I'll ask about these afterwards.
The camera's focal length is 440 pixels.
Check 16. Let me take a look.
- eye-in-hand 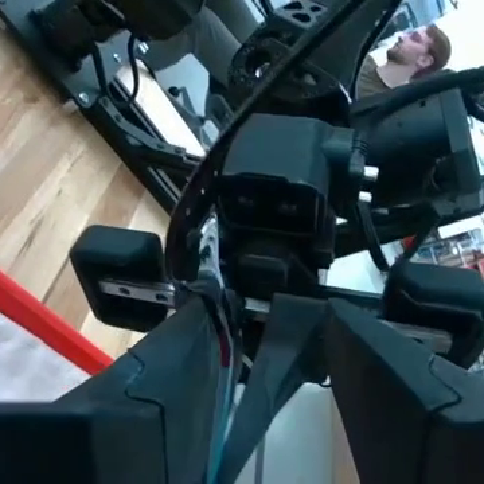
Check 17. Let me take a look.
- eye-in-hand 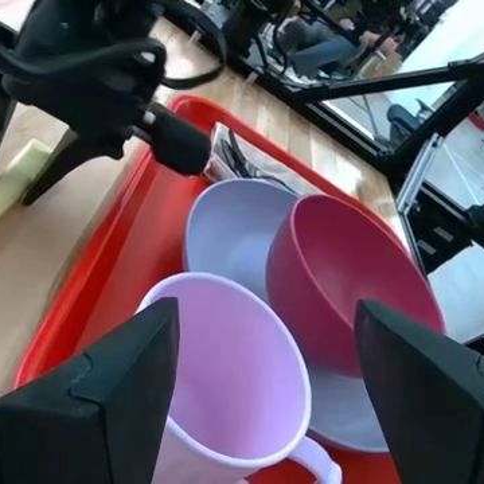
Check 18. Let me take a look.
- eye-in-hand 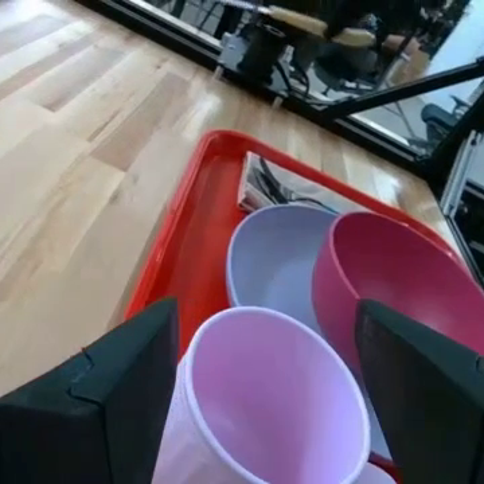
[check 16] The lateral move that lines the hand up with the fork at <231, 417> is 1.1 centimeters left.
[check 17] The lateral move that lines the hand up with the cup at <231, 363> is 1.2 centimeters left.
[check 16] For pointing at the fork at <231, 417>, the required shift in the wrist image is down.
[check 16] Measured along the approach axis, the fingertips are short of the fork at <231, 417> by 4.1 centimeters.
